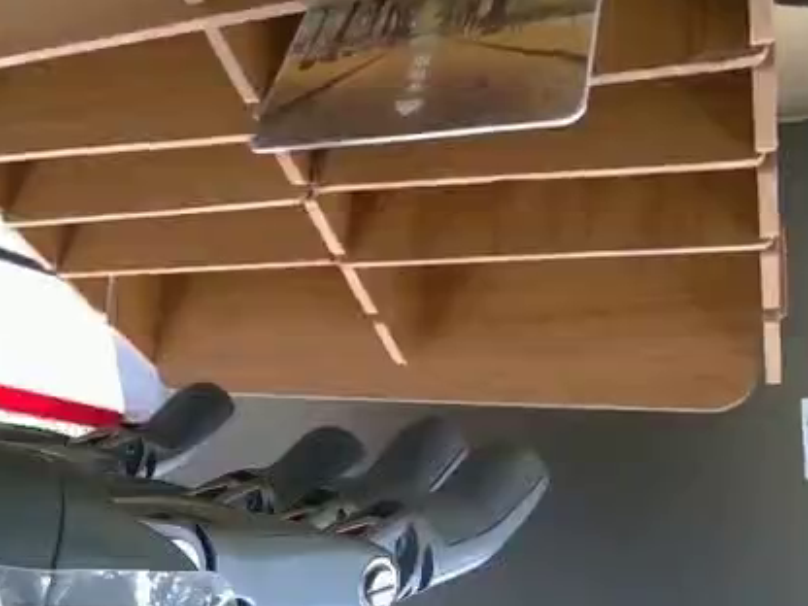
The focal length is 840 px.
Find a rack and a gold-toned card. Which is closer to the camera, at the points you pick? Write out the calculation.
Rack: at (509, 315), depth ≈ 25.4 cm
Gold-toned card: at (439, 53), depth ≈ 13.9 cm
Depths: 13.9 < 25.4
Closer: gold-toned card
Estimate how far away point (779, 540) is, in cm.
26.8
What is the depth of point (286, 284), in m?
0.293
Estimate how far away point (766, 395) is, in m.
0.295
